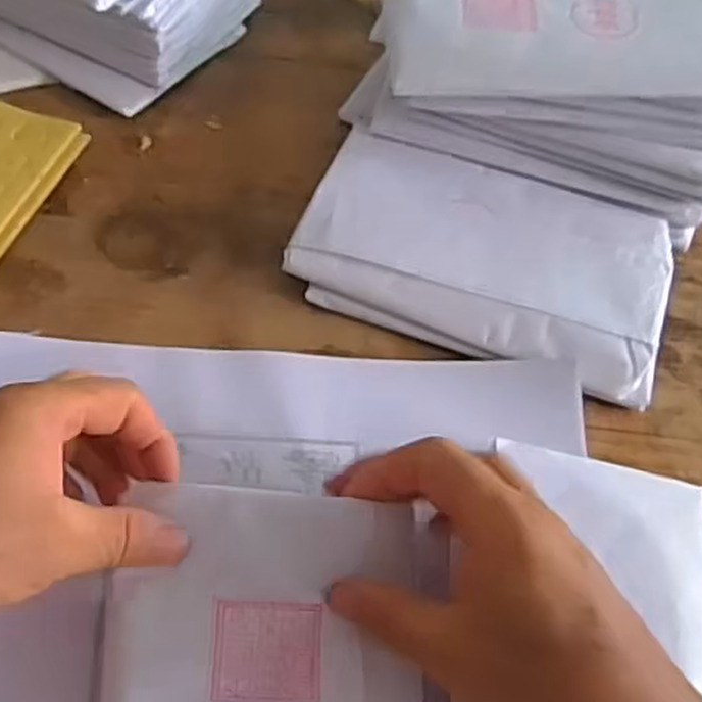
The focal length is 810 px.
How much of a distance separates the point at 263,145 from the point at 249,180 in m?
0.03

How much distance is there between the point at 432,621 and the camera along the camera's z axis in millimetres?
289

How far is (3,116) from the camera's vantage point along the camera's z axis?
0.50 m

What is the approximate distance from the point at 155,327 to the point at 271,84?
219 millimetres

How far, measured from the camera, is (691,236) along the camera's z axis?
1.797 feet

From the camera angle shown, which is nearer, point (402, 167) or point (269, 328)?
point (269, 328)

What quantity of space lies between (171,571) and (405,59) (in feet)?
1.03

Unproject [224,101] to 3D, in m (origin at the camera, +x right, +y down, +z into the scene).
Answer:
(-0.088, -0.162, 0.561)

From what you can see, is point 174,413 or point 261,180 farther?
point 261,180

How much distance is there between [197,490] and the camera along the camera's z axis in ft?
1.06

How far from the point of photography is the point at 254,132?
0.55m

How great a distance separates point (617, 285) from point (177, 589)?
0.30 m

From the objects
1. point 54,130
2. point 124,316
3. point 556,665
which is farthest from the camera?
point 54,130

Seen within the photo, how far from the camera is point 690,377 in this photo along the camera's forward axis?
0.49m

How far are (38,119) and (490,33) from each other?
10.60 inches

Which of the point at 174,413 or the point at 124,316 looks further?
the point at 124,316

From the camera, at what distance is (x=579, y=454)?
0.43 metres

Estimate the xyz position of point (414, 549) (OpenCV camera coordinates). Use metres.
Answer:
(0.026, 0.085, 0.340)

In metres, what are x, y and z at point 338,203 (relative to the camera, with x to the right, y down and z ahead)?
(-0.011, -0.082, 0.485)

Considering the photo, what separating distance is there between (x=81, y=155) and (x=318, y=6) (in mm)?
232

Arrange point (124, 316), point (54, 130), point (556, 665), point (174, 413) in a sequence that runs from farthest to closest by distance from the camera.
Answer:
point (54, 130) → point (124, 316) → point (174, 413) → point (556, 665)

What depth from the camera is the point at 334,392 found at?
425 mm

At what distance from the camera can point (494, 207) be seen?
49.9 cm
